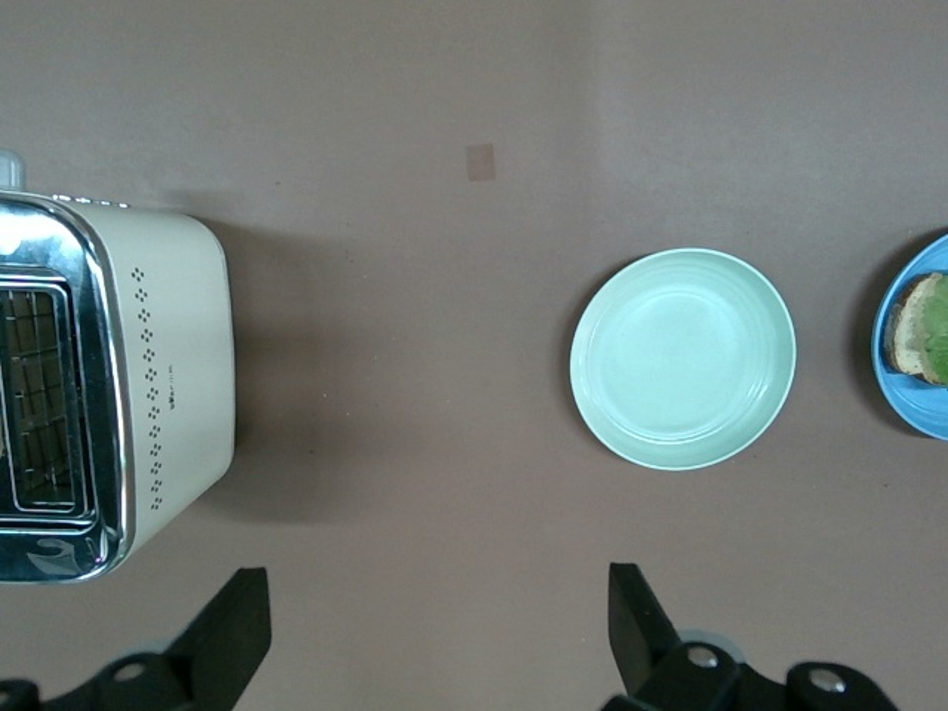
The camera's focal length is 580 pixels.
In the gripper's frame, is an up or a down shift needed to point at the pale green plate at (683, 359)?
Up
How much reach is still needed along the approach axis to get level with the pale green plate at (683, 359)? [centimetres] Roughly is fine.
Roughly 36 cm
